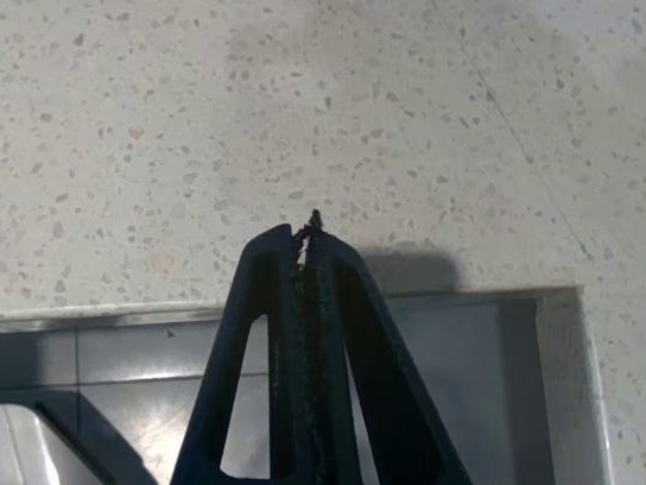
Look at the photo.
Give me the depth of the spot at pixel (x=283, y=16). Answer in m. Leave out the unit.
0.267
What's the camera's distance to the spot at pixel (x=31, y=295) in m? Leave out the unit.
0.232
what is distance of the spot at pixel (x=530, y=62) to the camera
Answer in m. Leave out the unit.
0.275
Tell me the distance between the camera and the spot at pixel (x=226, y=79). Answer in m. Leave out the unit.
0.259
How far from the spot at pixel (x=226, y=79) is the spot at pixel (x=252, y=75) in m? Leave out the unit.
0.009
Depth reading at the spot at pixel (x=102, y=225) in m? Leave out the unit.
0.238
Estimate the distance between the camera and the spot at pixel (x=78, y=84). Answer in m. Leave out the unit.
0.252
